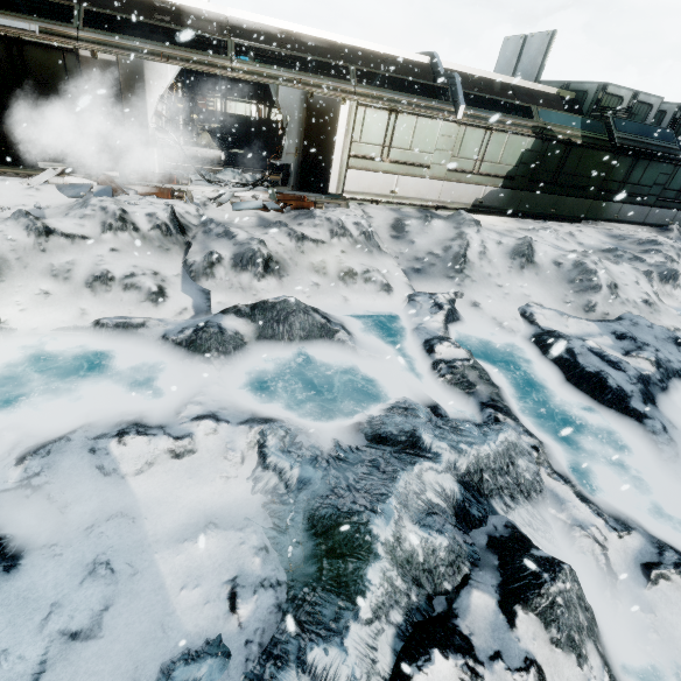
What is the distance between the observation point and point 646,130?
1451 centimetres

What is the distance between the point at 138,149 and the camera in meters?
9.64

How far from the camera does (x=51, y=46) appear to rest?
8220 millimetres

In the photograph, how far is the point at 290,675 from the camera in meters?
2.68

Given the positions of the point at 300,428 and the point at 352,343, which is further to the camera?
the point at 352,343

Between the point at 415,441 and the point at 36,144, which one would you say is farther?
the point at 36,144

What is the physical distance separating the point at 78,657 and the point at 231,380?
11.1 ft

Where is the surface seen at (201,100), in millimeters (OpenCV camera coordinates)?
(-6345, -10887, 16432)

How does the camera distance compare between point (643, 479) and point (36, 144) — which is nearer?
point (643, 479)

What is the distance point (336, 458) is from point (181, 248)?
18.9ft

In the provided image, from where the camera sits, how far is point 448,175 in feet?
42.5

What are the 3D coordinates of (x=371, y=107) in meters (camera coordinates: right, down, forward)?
(0.91, -6.98, 11.00)

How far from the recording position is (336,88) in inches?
427

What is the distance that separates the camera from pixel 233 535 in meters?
3.63

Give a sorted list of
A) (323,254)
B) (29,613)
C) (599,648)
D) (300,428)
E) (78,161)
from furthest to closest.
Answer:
(78,161) > (323,254) > (300,428) > (599,648) > (29,613)

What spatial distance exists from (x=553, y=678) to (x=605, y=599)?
4.98ft

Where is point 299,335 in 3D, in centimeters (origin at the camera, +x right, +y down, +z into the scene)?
(-74, -10, 660)

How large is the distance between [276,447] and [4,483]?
270cm

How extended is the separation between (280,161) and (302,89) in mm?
2141

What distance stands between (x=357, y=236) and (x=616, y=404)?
6480 millimetres

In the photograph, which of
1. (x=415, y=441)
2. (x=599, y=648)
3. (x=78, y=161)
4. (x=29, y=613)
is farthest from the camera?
(x=78, y=161)

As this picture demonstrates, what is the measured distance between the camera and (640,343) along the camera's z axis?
843 centimetres

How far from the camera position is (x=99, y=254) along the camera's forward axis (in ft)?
22.1
